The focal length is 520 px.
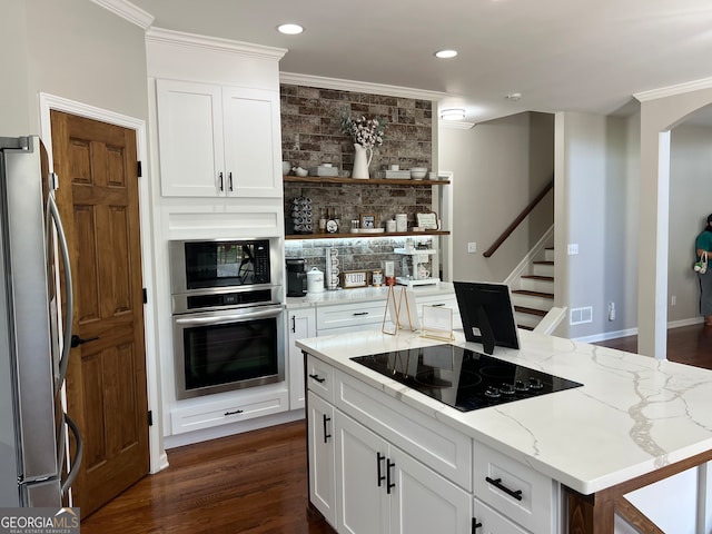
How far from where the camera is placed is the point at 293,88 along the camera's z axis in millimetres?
4406

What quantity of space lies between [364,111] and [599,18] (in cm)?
208

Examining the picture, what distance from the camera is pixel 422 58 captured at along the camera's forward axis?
399cm

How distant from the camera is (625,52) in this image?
3.89m

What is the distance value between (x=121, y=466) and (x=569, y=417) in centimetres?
255

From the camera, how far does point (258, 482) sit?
310 centimetres

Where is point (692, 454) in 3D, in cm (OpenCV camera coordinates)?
(86, 48, 133)

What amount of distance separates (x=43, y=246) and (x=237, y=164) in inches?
95.7

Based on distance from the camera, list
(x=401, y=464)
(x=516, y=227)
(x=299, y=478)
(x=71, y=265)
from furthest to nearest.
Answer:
(x=516, y=227) → (x=299, y=478) → (x=71, y=265) → (x=401, y=464)

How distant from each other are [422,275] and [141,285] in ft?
8.34

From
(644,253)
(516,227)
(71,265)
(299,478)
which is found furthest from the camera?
(516,227)

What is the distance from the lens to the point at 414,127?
16.5ft

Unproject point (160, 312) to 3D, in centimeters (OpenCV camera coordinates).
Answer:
(-127, 29, 342)

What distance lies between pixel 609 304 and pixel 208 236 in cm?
514

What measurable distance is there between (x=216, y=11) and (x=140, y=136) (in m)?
0.86

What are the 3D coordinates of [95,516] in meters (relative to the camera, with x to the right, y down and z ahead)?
(-1.37, 1.32, 2.76)

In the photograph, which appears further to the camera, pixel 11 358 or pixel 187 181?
pixel 187 181

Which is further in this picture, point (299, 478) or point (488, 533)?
point (299, 478)

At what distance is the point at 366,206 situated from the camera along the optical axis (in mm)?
4824

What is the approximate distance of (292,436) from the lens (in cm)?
378

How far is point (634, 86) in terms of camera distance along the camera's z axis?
4.89m

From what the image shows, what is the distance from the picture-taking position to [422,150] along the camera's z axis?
5082 mm
